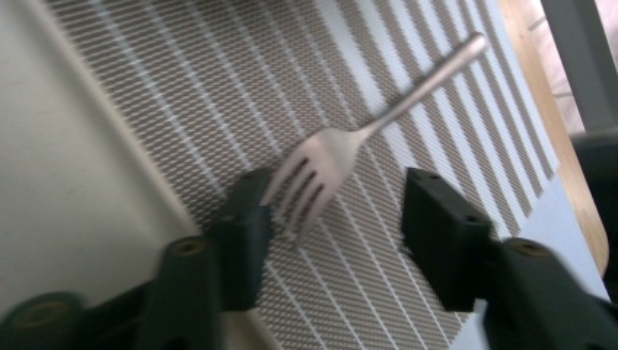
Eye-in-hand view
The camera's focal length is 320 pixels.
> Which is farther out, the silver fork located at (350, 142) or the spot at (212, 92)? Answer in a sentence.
As for the silver fork located at (350, 142) and the spot at (212, 92), the farther away is the silver fork located at (350, 142).
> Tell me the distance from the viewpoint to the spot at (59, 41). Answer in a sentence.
The distance from the camera to the spot at (59, 41) comes out to 0.076 m.
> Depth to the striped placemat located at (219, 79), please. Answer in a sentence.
From the lens, the striped placemat located at (219, 79) is about 0.104 m away.
